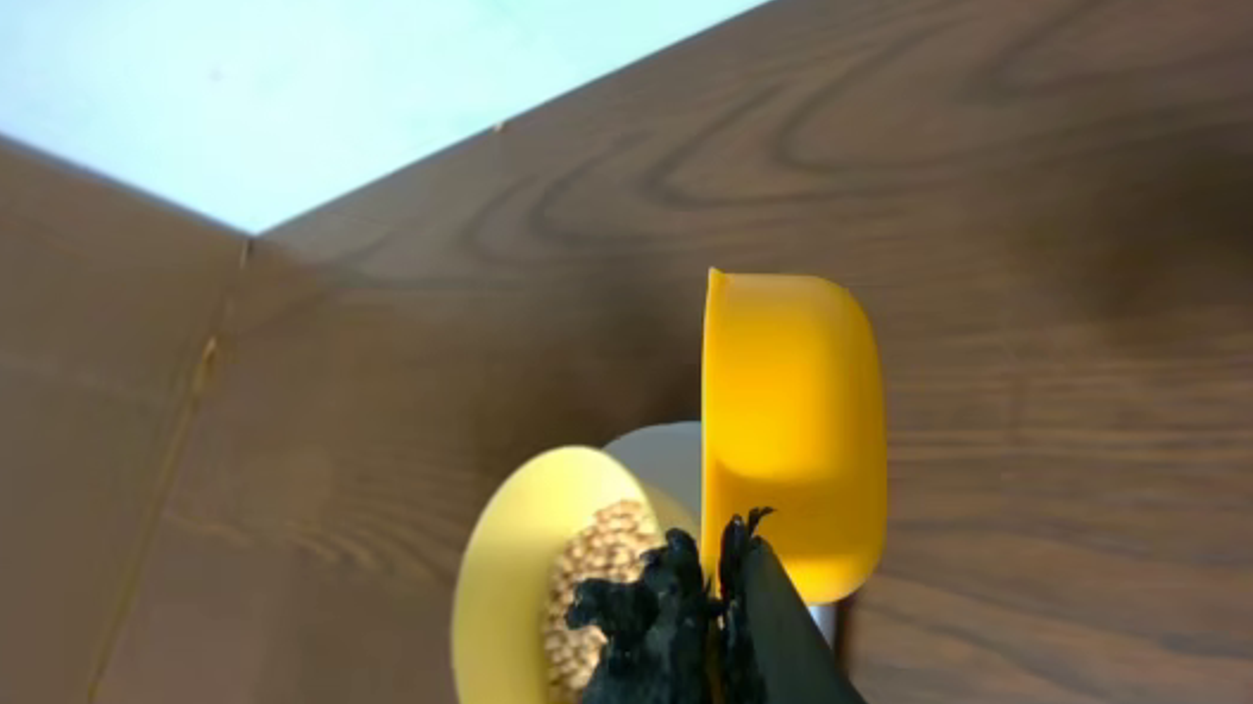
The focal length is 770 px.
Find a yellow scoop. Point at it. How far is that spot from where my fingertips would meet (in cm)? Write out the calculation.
Where the fingertips would meet: pixel (687, 614), depth ~ 9.5 cm
Yellow scoop: pixel (795, 422), depth ~ 11.9 cm
Ahead = object depth - fingertip depth = 11.9 - 9.5 = 2.4 cm
Right of the fingertips ~ 1.6 cm
Down from the fingertips ~ -2.1 cm
Distance = sqrt(ahead**2 + right**2 + down**2) = sqrt(2.4**2 + 1.6**2 + (-2.1)**2) = 3.6 cm
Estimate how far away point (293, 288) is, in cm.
80.2
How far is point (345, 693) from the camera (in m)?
0.50
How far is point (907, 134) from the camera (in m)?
0.36
